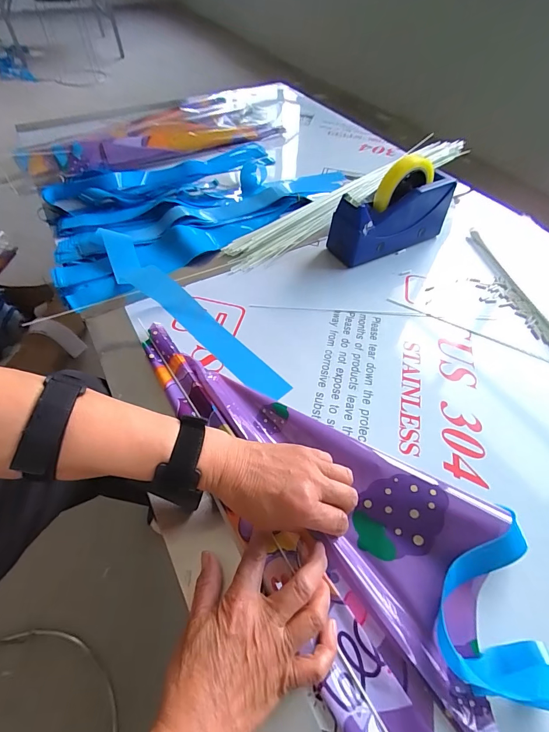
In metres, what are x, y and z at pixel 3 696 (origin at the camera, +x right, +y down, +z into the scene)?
(-0.471, 0.574, 0.619)

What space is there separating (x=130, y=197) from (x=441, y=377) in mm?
635

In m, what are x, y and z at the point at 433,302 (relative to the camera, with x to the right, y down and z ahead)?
(0.246, -0.099, 0.552)

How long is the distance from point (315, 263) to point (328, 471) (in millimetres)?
392

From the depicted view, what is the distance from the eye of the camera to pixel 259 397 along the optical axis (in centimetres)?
42.1

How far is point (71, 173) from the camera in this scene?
723 mm

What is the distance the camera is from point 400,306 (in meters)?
0.54

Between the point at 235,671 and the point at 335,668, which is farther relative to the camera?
the point at 335,668

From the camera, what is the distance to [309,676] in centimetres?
26.4

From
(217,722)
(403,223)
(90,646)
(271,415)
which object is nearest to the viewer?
(217,722)

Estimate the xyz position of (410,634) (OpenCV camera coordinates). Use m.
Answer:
(0.112, 0.222, 0.295)

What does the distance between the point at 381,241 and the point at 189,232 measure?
326mm

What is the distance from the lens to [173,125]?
81.9 centimetres

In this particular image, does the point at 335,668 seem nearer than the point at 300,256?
Yes

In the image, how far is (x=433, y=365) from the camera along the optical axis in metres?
0.47

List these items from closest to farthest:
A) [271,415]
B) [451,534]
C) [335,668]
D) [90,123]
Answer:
[335,668], [451,534], [271,415], [90,123]

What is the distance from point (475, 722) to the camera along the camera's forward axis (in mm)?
264

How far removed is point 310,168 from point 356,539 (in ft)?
3.09

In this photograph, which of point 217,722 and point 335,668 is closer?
point 217,722

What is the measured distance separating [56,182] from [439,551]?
0.88 m

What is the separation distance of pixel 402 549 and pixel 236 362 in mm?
295

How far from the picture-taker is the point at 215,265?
58.9cm

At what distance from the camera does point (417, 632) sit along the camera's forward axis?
297 millimetres
